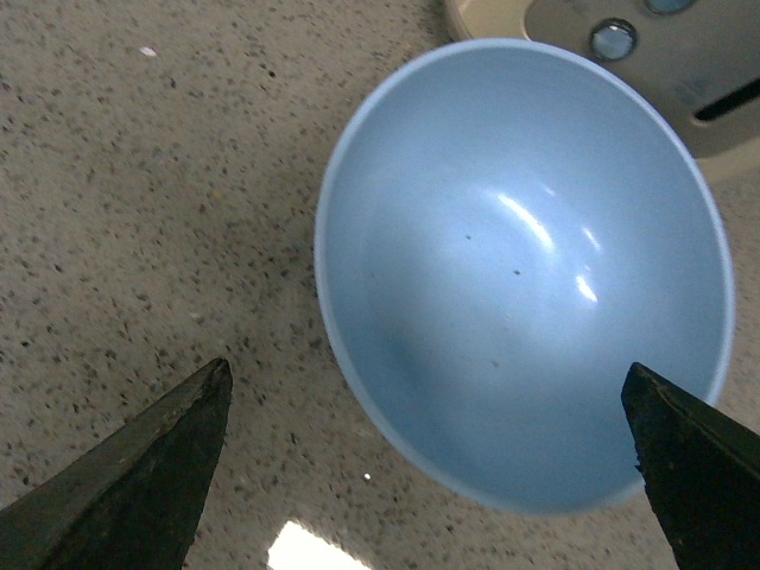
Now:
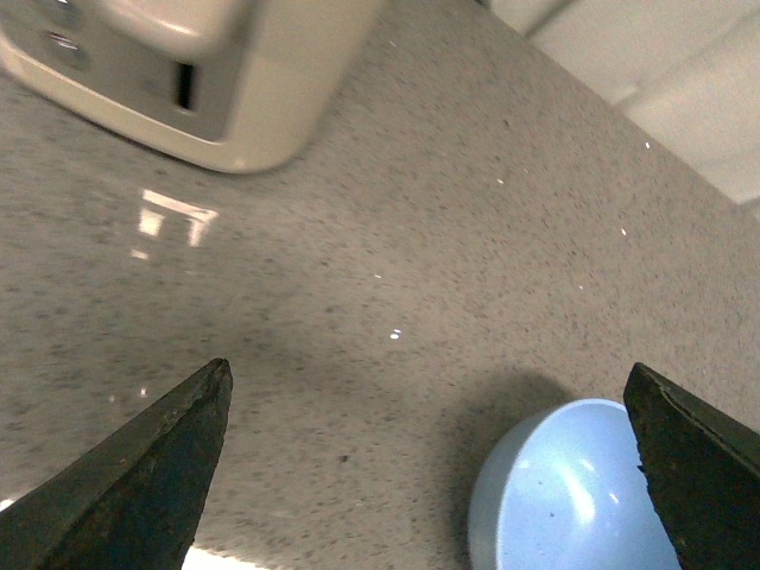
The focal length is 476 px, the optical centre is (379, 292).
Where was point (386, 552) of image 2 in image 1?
out of view
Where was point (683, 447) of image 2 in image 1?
on the gripper
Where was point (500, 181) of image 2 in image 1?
out of view
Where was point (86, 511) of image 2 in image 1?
on the gripper
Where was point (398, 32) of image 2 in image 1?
out of view
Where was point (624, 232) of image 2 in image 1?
out of view
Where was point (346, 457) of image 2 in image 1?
hidden
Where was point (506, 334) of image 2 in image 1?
out of view
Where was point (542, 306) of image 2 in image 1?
out of view
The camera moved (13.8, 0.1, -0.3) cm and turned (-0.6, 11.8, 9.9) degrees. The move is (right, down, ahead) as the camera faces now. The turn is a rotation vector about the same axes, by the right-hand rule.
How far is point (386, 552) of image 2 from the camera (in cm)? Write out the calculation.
In image 1: out of view, so can't triangulate
Estimated depth ≈ 22.5 cm
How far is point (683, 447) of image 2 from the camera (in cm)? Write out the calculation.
In image 1: it moves with the camera, so can't triangulate
Estimated depth ≈ 8.3 cm
